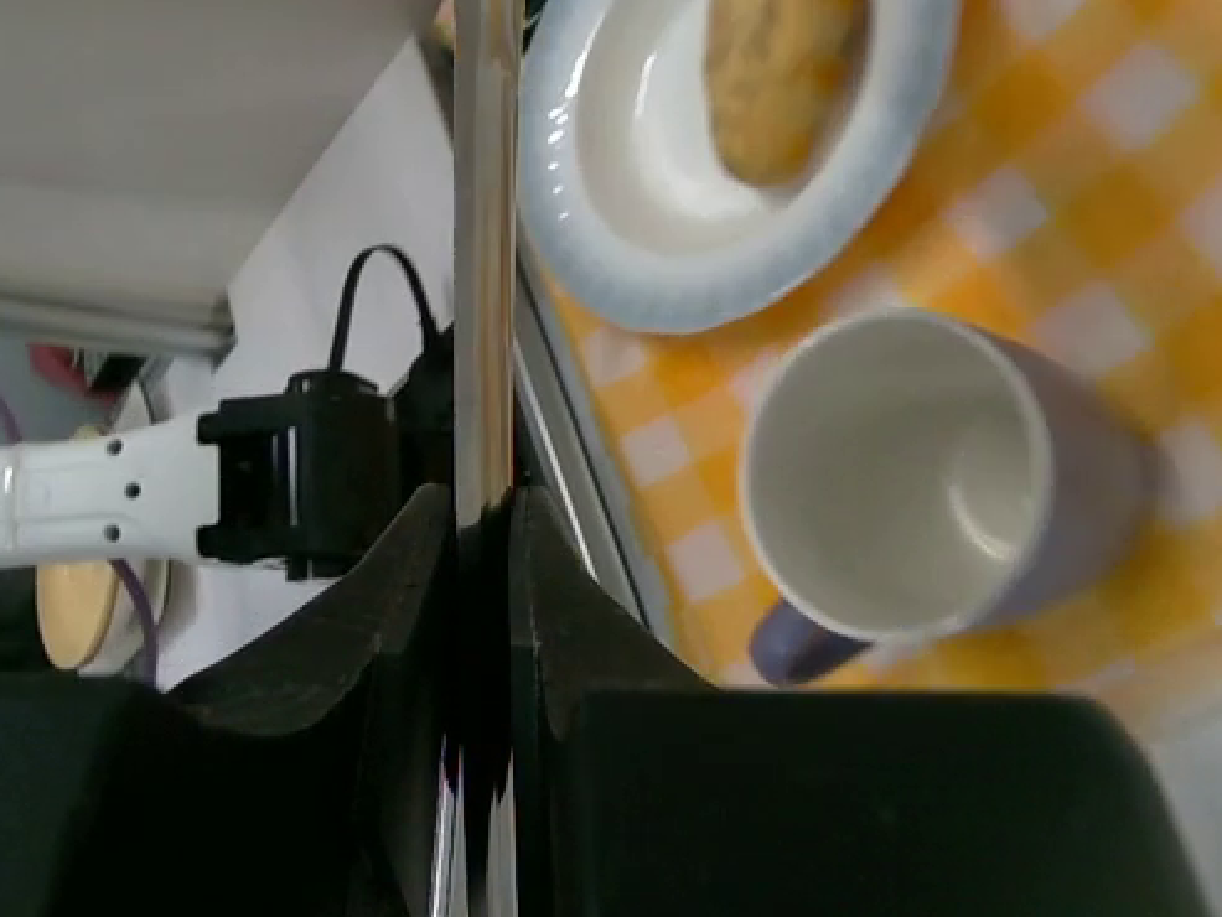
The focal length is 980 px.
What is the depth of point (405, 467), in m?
0.43
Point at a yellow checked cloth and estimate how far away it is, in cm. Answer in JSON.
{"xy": [1091, 206], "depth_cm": 29.1}
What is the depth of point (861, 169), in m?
0.32
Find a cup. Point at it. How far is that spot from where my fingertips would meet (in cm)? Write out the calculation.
Where the fingertips would meet: at (484, 504), depth ≈ 14.9 cm
Cup: at (938, 484), depth ≈ 29.7 cm
Ahead = object depth − fingertip depth = 29.7 − 14.9 = 14.8 cm
Right of the fingertips ≈ 13.3 cm
Down from the fingertips ≈ 1.3 cm
Distance = √(ahead² + right² + down²) = √(14.8² + 13.3² + 1.3²) = 19.9 cm
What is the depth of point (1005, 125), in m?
0.31
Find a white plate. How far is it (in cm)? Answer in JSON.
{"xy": [645, 231], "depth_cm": 40.7}
